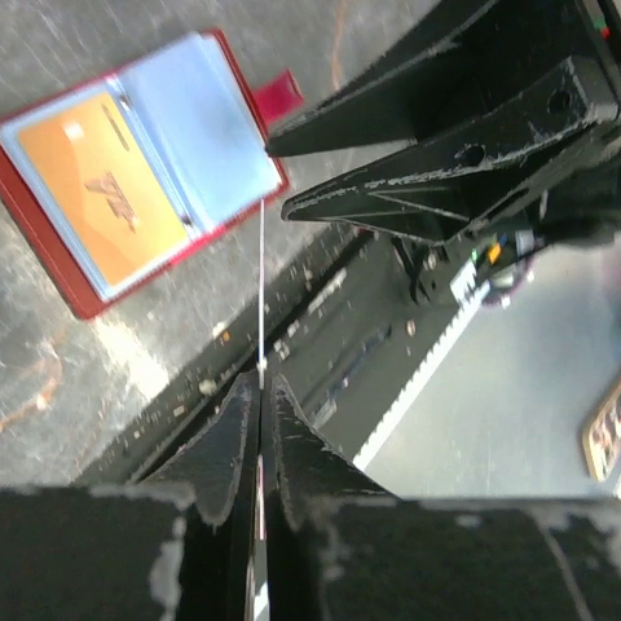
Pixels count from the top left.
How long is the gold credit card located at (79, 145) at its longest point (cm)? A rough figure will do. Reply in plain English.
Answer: The estimated length of the gold credit card located at (79, 145) is 9 centimeters.
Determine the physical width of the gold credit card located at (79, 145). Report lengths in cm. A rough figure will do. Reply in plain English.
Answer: The true width of the gold credit card located at (79, 145) is 5 centimeters.
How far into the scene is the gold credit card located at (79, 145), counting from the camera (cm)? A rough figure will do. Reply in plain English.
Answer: The gold credit card located at (79, 145) lies at roughly 28 centimeters from the camera.
